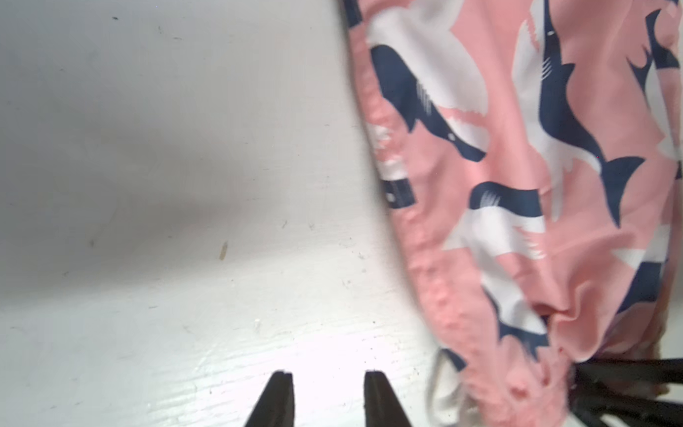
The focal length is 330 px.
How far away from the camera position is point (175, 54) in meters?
0.14

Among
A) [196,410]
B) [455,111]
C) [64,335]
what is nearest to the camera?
[64,335]

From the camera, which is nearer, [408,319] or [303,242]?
[303,242]

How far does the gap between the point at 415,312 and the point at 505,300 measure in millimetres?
56

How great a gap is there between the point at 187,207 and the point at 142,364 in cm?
6.5

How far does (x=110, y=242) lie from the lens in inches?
5.27

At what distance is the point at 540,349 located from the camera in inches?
8.27

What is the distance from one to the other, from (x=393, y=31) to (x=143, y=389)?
19.2cm

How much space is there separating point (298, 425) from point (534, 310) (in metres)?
0.15

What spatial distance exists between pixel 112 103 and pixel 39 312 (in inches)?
3.20

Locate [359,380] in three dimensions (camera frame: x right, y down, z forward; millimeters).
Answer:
(9, 82, 179)

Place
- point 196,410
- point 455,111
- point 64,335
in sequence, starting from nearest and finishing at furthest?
point 64,335 → point 196,410 → point 455,111

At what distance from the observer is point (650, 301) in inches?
9.96

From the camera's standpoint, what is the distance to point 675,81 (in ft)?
0.85

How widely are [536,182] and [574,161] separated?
0.133 ft

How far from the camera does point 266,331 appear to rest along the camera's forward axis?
0.524 feet

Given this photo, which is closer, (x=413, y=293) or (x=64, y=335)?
(x=64, y=335)

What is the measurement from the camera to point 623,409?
206mm

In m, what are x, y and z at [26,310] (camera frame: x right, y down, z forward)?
(-0.121, 0.034, 0.125)

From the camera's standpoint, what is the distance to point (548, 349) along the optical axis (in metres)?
0.21

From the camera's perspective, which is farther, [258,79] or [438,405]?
[438,405]

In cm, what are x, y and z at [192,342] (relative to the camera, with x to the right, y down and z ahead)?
(-6.6, 5.3, 14.8)

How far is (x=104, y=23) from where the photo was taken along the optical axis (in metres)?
0.13
